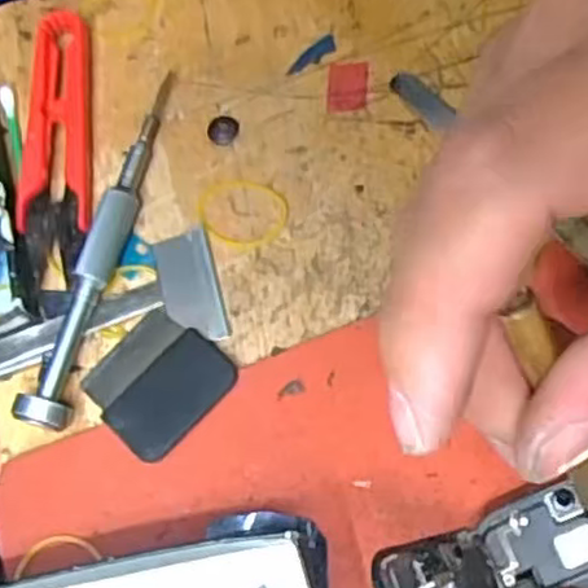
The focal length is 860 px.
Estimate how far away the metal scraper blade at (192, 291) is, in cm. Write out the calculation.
Edge pixels: (189, 230), (217, 341)
True size across the line of sight ≈ 3.7 cm
Apparent size = √((217 − 189)² + (341 − 230)²) = 114 px
Depth = focal length × true size ÷ apparent size = 860 × 3.7 ÷ 114 = 27.9 cm
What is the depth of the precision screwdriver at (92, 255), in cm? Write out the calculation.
Edge pixels: (173, 73), (24, 422)
True size across the line of sight ≈ 12.3 cm
Apparent size = √((173 − 24)² + (422 − 73)²) = 379 px
Depth = focal length × true size ÷ apparent size = 860 × 12.3 ÷ 379 = 27.9 cm
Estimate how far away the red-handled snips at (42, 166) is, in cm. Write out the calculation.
Edge pixels: (66, 11), (47, 290)
True size across the line of sight ≈ 9.6 cm
Apparent size = √((66 − 47)² + (290 − 11)²) = 280 px
Depth = focal length × true size ÷ apparent size = 860 × 9.6 ÷ 280 = 29.5 cm
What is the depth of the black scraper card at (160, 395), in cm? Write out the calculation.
Edge pixels: (115, 434), (211, 340)
True size across the line of sight ≈ 4.2 cm
Apparent size = √((211 − 115)² + (434 − 340)²) = 134 px
Depth = focal length × true size ÷ apparent size = 860 × 4.2 ÷ 134 = 27.0 cm
